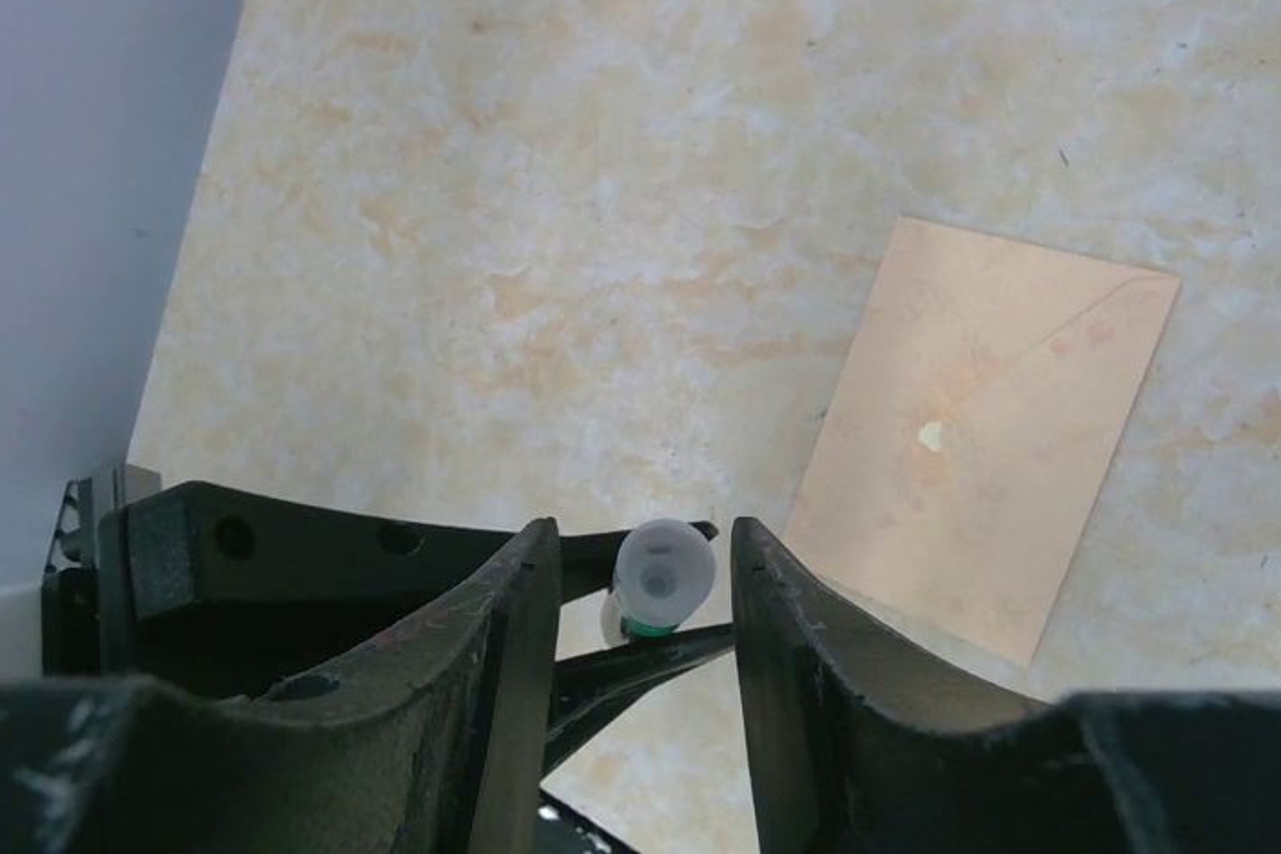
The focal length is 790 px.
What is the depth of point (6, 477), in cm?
59.4
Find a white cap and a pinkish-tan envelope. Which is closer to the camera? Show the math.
White cap: pixel (663, 573), depth ≈ 16.0 cm
Pinkish-tan envelope: pixel (1009, 329), depth ≈ 32.1 cm
Compare the depths: 16.0 < 32.1
Closer to the camera: white cap
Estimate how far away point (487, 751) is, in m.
0.080
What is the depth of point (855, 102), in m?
0.359
